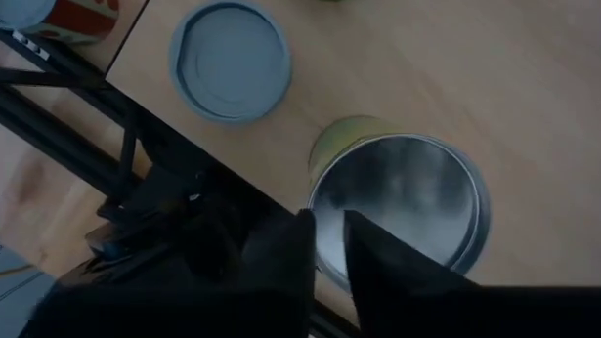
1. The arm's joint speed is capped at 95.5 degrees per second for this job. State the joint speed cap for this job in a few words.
95.5 degrees per second
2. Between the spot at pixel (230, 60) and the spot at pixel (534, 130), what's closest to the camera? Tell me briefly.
The spot at pixel (230, 60) is nearer the lens.
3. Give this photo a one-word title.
Containers
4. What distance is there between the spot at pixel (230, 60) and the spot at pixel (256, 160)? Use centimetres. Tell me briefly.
About 7.1 cm, straight-line.
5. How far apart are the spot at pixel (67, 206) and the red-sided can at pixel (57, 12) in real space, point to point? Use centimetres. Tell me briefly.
Best guess: 16.3 cm.
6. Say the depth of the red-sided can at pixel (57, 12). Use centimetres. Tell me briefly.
Estimated at 19.5 cm.
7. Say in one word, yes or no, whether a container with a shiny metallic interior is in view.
Yes
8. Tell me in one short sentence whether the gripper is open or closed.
The gripper is slightly open.
